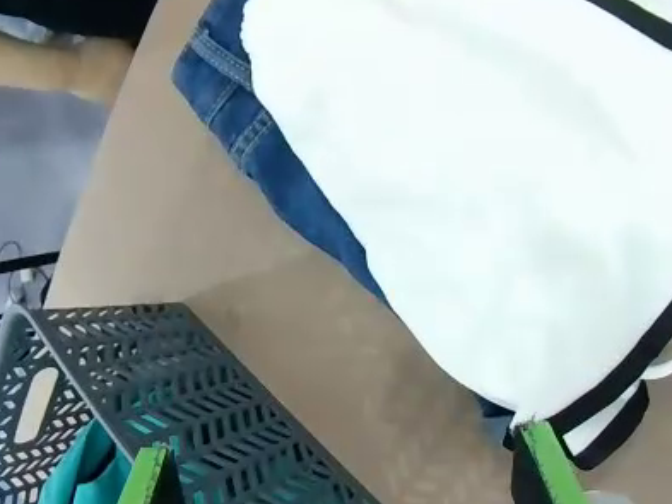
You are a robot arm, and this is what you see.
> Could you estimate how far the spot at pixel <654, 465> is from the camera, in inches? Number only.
10.4
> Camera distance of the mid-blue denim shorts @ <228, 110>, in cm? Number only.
34.4
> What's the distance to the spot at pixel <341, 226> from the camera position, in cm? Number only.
32.2
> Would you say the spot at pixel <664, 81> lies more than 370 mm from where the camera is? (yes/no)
no
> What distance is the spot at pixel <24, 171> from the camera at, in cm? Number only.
201.6
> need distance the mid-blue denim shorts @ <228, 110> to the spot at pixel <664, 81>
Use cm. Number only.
23.2
